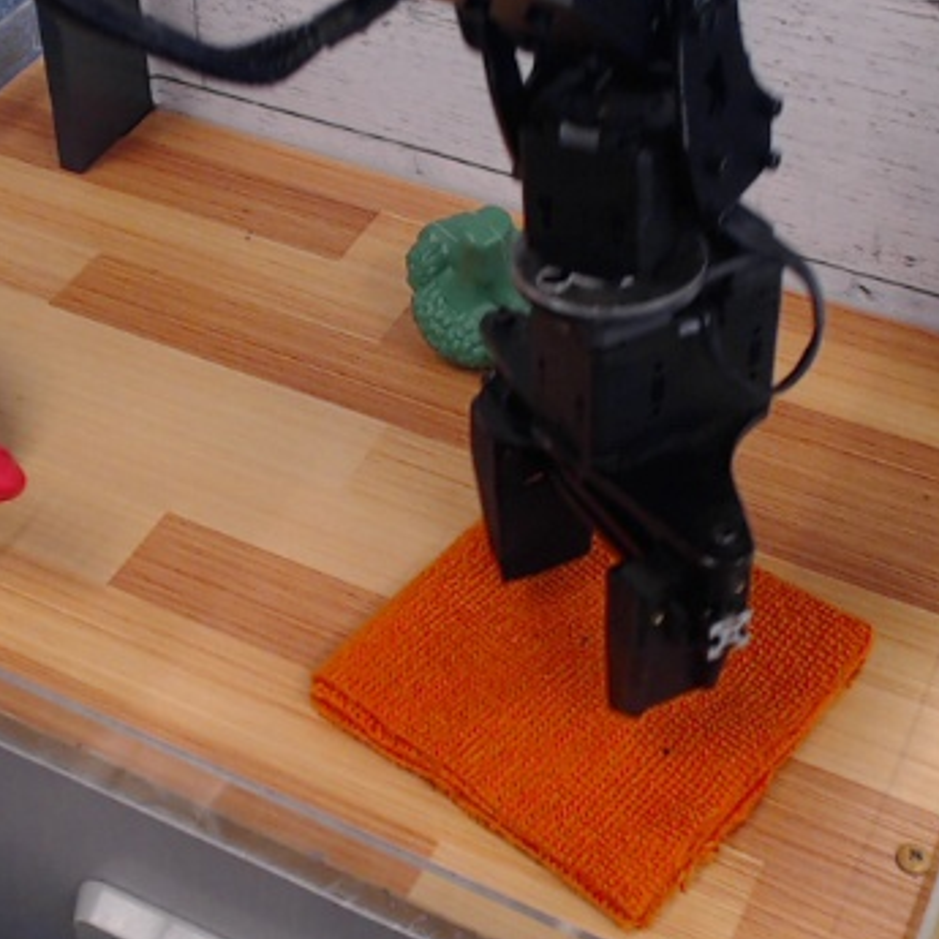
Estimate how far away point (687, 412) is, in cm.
35.8
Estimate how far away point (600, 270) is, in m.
0.33
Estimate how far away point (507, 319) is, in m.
0.40
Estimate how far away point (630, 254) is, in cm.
32.4
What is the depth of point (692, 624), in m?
0.35
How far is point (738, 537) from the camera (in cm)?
33.6
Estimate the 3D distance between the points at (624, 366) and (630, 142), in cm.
5.2
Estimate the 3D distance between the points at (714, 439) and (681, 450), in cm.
0.8
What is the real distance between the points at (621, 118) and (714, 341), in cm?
5.9
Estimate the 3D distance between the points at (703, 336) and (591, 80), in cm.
5.9
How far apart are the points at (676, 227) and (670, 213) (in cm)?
0.5
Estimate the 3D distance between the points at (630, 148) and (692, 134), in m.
0.01
